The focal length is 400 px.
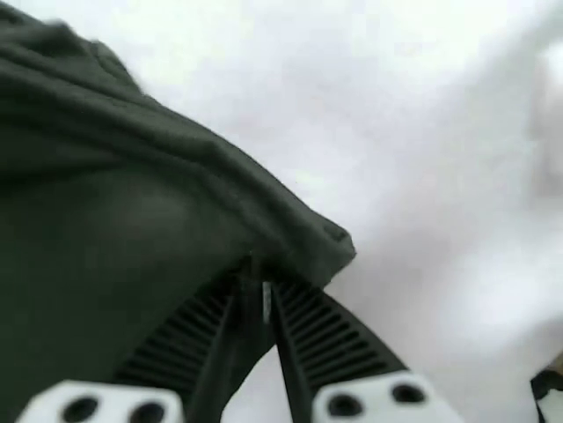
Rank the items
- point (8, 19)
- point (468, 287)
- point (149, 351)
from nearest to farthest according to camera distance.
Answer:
point (149, 351) → point (8, 19) → point (468, 287)

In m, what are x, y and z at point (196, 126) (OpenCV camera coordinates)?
(-0.030, -0.030, 0.142)

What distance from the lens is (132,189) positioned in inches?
5.92

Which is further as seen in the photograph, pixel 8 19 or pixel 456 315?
pixel 456 315

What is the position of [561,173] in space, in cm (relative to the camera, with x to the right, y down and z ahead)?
(10.3, -1.4, 14.7)

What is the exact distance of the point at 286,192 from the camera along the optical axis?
148 mm

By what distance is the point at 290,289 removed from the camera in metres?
0.115

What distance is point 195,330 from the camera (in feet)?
0.314

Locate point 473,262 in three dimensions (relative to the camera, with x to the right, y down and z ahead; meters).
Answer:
(0.078, 0.020, 0.162)

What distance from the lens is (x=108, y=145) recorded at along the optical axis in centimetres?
14.2

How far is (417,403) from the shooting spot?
0.075m

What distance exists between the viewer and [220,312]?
10.4 cm

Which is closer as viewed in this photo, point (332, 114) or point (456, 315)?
point (332, 114)

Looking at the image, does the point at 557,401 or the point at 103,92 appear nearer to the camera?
the point at 103,92

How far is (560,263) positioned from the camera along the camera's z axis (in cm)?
16.1

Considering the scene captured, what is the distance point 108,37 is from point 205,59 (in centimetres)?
3.2

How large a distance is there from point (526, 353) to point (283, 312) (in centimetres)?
13.8

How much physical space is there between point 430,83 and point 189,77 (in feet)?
0.269

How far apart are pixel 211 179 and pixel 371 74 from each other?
0.220 ft

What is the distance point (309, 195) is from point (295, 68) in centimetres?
4.6

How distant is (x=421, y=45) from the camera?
13.0 centimetres

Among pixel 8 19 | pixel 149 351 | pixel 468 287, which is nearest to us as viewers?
pixel 149 351

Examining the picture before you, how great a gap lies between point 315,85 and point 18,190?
116 millimetres
